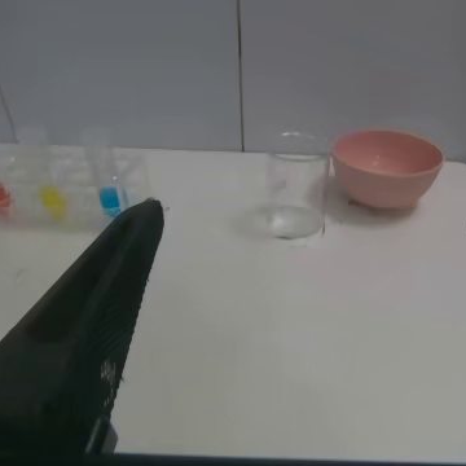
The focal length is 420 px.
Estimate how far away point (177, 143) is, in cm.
72.0
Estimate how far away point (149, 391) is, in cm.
34.1
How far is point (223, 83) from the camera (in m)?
0.655
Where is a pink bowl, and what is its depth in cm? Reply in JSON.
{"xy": [387, 162], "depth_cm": 61.8}
